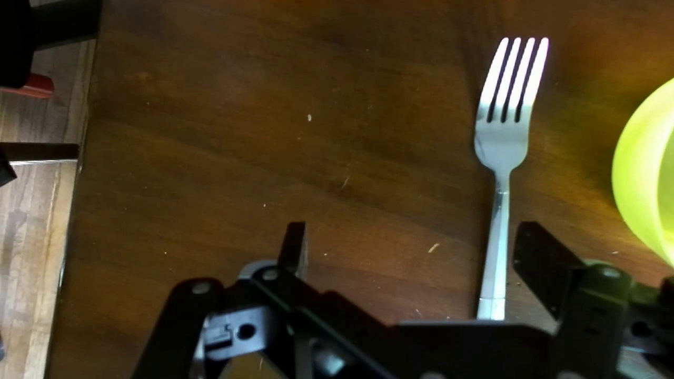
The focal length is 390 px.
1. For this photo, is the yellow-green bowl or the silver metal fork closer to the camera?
That's the yellow-green bowl.
